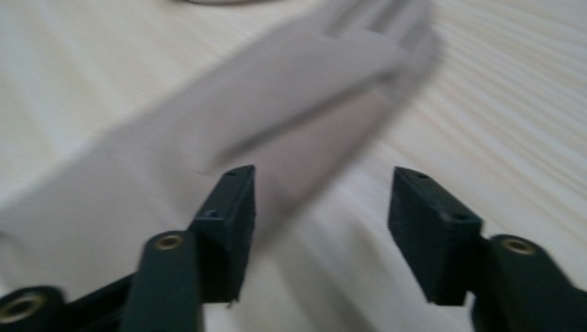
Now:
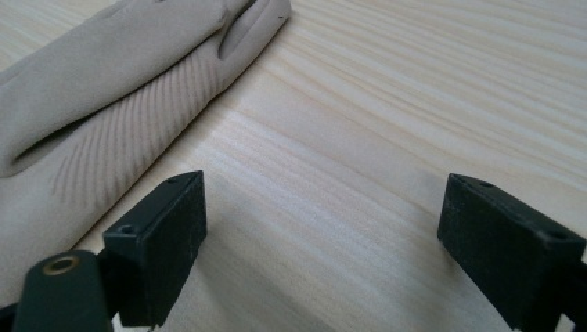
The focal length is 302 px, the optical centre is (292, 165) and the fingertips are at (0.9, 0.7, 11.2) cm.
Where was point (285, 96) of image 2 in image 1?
[432, 136]
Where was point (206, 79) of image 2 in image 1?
[372, 114]
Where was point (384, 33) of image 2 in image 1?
[529, 87]
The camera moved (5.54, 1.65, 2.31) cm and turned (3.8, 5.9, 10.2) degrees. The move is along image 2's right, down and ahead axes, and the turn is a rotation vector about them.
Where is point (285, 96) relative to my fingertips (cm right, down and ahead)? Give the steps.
Match in image 1: (432, 136)
Lens distortion: small
Corrected for the turn = (432, 136) rotated by (-3.8, -5.9, -10.2) degrees = (390, 136)
Shift in x = 390 - 285 = 105 px
Pixels from centre = 390 - 292 = 98 px
Depth = (focal length * move right - pixels from centre * move ahead) / shift = (302 * 5.54 - 98 * 2.31) / 105 = (1673.08 - 226.38) / 105 = 1446.7 / 105 = 13.8 cm
Right of the camera = (x - centre x) * depth / focal length = (285 - 292) * 13.8 / 302 = -0.3 cm
Down from the camera = (y - centre y) * depth / focal length = (96 - 165) * 13.8 / 302 = -3.2 cm
Offset = (right, down, depth) - fingertips = (-0.3, -3.2, 13.8) - (0.9, 0.7, 11.2) = (-1.2, -3.9, 2.6) cm
Between the fingers? no
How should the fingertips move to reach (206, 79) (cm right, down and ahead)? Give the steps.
Match in image 1: (372, 114)
Lens distortion: small
Corrected for the turn = (372, 114) rotated by (-3.8, -5.9, -10.2) degrees = (331, 125)
Shift in x = 331 - 206 = 125 px
Pixels from centre = 331 - 292 = 39 px
Depth = (focal length * move right - pixels from centre * move ahead) / shift = (302 * 5.54 - 39 * 2.31) / 125 = (1673.08 - 90.09) / 125 = 1582.99 / 125 = 12.7 cm
Right of the camera = (x - centre x) * depth / focal length = (206 - 292) * 12.7 / 302 = -3.6 cm
Down from the camera = (y - centre y) * depth / focal length = (79 - 165) * 12.7 / 302 = -3.6 cm
Offset = (right, down, depth) - fingertips = (-3.6, -3.6, 12.7) - (0.9, 0.7, 11.2) = (-4.5, -4.3, 1.5) cm
Between the fingers? no
